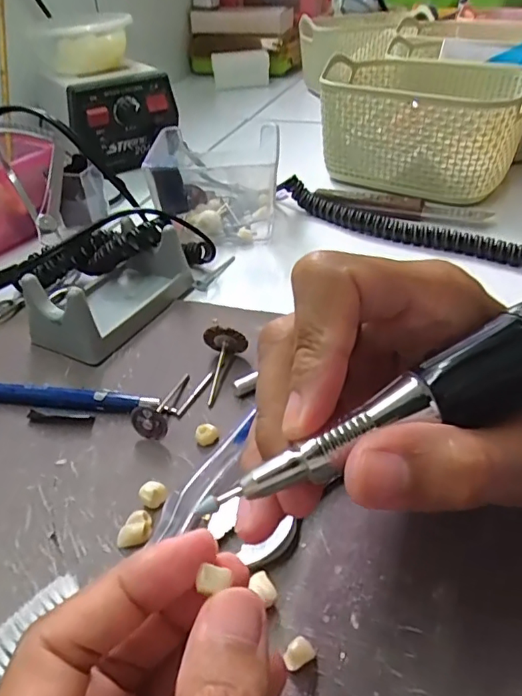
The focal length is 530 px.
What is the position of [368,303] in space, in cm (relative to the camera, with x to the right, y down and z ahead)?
(2.8, -1.2, 13.9)

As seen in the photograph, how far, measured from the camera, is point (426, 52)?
1.819 ft

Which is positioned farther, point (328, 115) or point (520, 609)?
point (328, 115)

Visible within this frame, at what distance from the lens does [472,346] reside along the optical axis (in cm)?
13.5

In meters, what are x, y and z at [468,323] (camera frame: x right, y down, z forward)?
(0.059, -0.007, 0.149)

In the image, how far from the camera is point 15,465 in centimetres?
23.9

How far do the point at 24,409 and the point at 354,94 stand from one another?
0.34 metres

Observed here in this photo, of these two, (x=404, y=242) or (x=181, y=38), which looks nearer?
(x=404, y=242)

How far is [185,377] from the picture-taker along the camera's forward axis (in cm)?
28.1

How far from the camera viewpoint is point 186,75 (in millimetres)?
879

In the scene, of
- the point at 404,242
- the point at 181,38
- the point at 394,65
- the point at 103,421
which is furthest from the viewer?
the point at 181,38

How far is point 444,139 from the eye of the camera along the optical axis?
1.309 ft

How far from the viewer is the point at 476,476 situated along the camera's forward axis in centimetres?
12.0

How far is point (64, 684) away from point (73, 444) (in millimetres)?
142

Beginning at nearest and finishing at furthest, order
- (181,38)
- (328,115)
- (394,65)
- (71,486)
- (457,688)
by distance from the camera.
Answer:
(457,688)
(71,486)
(328,115)
(394,65)
(181,38)

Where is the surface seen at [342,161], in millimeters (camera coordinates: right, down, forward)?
(70, -162, 458)

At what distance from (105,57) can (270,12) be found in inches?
15.98

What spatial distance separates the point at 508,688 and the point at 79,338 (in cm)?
24.1

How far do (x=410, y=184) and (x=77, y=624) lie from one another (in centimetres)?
40.9

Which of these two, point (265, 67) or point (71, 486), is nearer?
point (71, 486)

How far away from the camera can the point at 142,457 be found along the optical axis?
24.0 centimetres

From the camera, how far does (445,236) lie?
375 millimetres

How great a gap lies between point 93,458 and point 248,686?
149 mm
